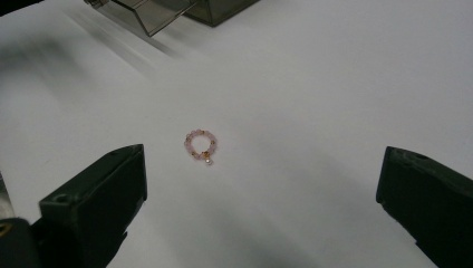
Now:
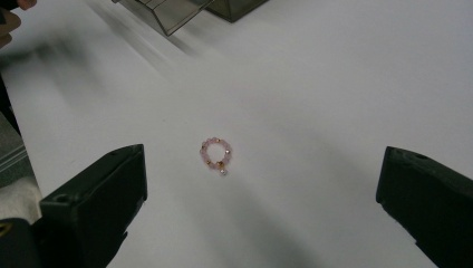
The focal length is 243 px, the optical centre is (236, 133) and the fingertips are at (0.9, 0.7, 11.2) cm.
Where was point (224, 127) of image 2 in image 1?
[209, 121]
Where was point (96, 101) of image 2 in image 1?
[75, 101]
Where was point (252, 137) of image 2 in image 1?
[237, 128]
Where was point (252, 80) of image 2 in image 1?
[236, 77]
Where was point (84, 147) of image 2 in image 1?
[61, 147]
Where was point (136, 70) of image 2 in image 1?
[117, 72]
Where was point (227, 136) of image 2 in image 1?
[211, 128]
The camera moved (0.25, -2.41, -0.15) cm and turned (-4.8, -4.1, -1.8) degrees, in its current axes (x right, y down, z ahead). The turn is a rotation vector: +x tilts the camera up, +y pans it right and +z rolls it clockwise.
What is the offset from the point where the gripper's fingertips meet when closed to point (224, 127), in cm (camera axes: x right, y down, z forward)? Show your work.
In image 1: (209, 121)
Lens distortion: small
Without the rotation = (209, 121) rotated by (4.8, 4.1, 1.8) degrees = (227, 100)
Disparity in y = 100 − 127 = -27 px
Pixels from centre = 100 − 133 = -33 px
Depth = (focal length × move down − pixels from centre × move ahead) ÷ disparity = (243 × (-2.41) − (-33) × (-0.15)) ÷ (-27) = (-585.63 − 4.95) ÷ (-27) = -590.58 ÷ (-27) = 21.9 cm
Right of the camera = (x − centre x) × depth ÷ focal length = (224 − 236) × 21.9 ÷ 243 = -1.1 cm
Down from the camera = (y − centre y) × depth ÷ focal length = (127 − 133) × 21.9 ÷ 243 = -0.5 cm
Offset = (right, down, depth) − fingertips = (-1.1, -0.5, 21.9) − (0.9, 0.7, 11.2) = (-2.0, -1.2, 10.7) cm
Between the fingers? no
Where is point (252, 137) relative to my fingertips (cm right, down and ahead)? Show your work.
In image 1: (237, 128)
Lens distortion: small
Without the rotation = (237, 128) rotated by (4.8, 4.1, 1.8) degrees = (255, 108)
Disparity in y = 108 − 137 = -29 px
Pixels from centre = 108 − 133 = -25 px
Depth = (focal length × move down − pixels from centre × move ahead) ÷ disparity = (243 × (-2.41) − (-25) × (-0.15)) ÷ (-29) = (-585.63 − 3.75) ÷ (-29) = -589.38 ÷ (-29) = 20.3 cm
Right of the camera = (x − centre x) × depth ÷ focal length = (252 − 236) × 20.3 ÷ 243 = 1.3 cm
Down from the camera = (y − centre y) × depth ÷ focal length = (137 − 133) × 20.3 ÷ 243 = 0.3 cm
Offset = (right, down, depth) − fingertips = (1.3, 0.3, 20.3) − (0.9, 0.7, 11.2) = (0.4, -0.4, 9.1) cm
Between the fingers? no
